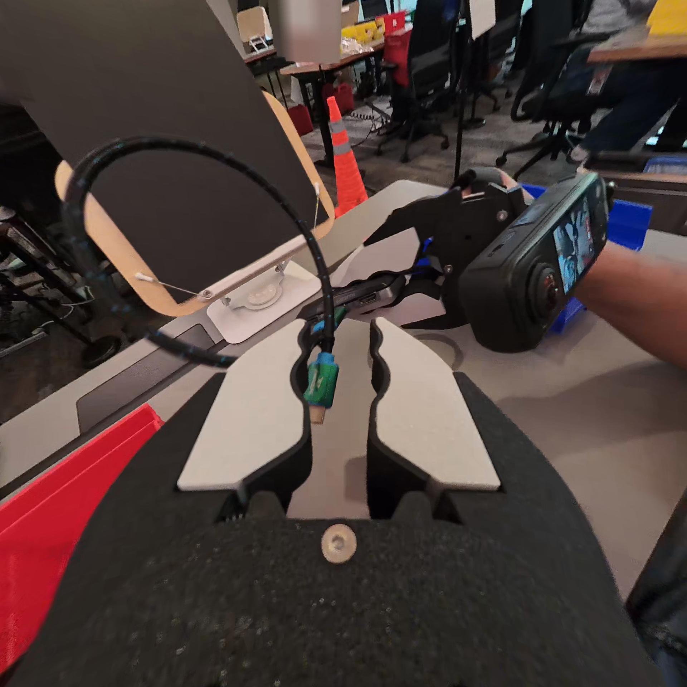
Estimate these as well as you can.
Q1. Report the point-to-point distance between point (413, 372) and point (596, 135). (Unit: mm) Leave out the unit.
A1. 2244

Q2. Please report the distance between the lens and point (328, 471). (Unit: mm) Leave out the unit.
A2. 361

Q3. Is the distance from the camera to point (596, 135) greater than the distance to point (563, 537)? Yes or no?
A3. yes

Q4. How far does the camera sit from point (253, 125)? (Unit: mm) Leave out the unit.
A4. 443

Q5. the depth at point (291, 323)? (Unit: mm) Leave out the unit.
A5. 118

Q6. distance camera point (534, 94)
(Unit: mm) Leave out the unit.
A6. 1727

